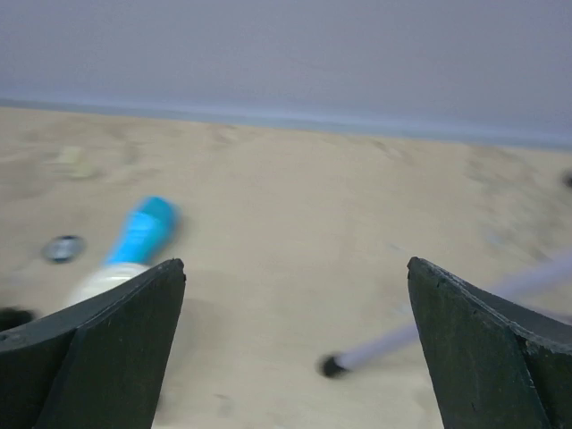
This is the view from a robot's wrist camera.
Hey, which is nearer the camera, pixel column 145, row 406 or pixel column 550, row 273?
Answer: pixel column 145, row 406
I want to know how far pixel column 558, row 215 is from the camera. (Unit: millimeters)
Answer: 429
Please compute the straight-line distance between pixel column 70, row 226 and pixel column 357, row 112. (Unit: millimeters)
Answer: 408
